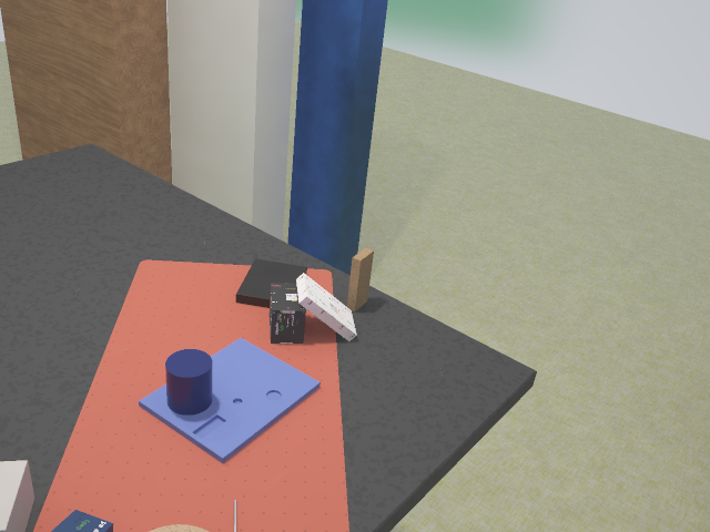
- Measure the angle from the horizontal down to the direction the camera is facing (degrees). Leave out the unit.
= 30
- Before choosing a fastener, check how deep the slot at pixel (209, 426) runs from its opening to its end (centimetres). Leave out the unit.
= 0.5
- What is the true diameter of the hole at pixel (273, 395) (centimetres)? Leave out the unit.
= 1.9
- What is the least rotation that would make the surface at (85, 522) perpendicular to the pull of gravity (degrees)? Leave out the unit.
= 12
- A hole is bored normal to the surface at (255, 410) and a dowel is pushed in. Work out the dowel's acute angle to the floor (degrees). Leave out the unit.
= 90
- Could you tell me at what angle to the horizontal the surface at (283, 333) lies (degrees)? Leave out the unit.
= 90
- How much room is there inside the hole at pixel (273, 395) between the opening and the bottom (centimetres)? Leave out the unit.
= 0.3
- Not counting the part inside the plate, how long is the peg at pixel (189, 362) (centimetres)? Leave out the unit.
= 5.5
